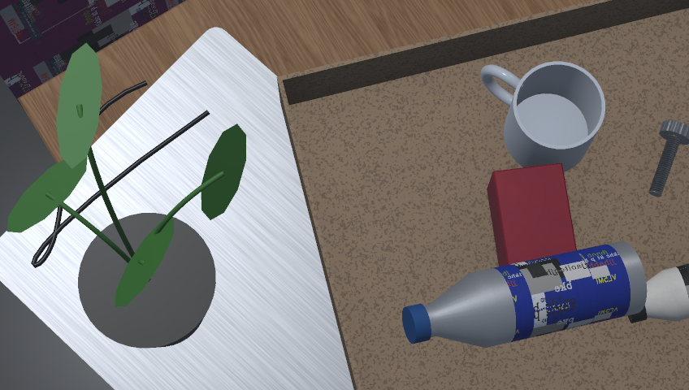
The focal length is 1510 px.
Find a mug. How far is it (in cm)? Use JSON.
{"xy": [548, 112], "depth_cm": 135.7}
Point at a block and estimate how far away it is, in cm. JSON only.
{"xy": [530, 213], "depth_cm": 127.4}
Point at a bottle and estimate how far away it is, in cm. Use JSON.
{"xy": [534, 297], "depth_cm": 119.5}
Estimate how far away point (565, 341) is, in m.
1.309
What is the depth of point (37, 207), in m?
1.135
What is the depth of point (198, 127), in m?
1.362
